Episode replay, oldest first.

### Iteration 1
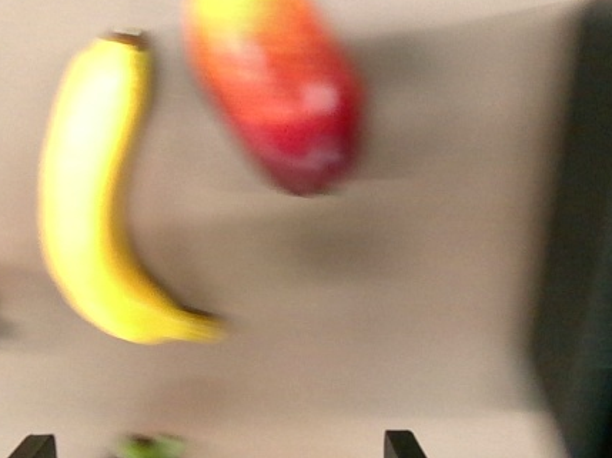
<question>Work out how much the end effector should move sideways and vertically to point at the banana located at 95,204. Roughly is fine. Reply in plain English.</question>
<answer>Adjust 8 centimeters left and 7 centimeters up.</answer>
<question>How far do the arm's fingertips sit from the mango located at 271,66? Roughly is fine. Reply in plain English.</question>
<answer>About 16 centimeters from the mango located at 271,66.</answer>
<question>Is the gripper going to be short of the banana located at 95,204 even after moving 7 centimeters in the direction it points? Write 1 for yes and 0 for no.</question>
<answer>1</answer>

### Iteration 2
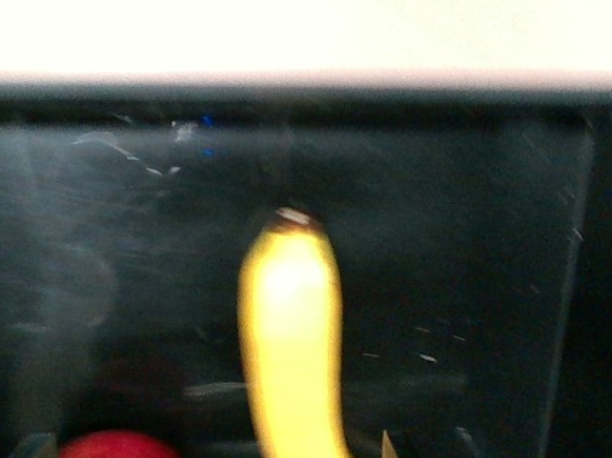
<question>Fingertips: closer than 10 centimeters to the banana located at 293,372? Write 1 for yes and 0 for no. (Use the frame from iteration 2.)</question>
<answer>1</answer>
